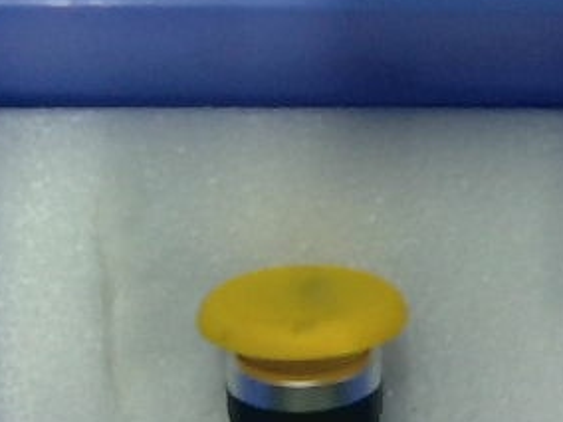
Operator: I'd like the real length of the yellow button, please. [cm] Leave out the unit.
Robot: 3.8
